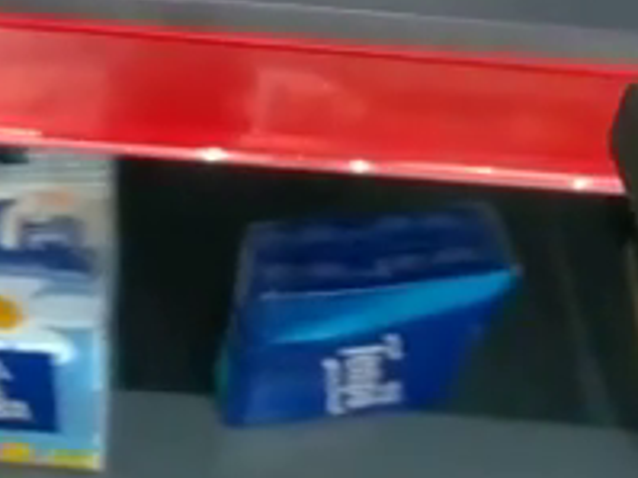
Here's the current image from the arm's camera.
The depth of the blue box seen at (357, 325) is 60.5 centimetres.
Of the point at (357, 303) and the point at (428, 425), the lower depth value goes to the point at (357, 303).
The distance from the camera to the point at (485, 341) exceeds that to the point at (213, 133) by 45.2 centimetres.
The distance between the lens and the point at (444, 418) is 72.0 centimetres.
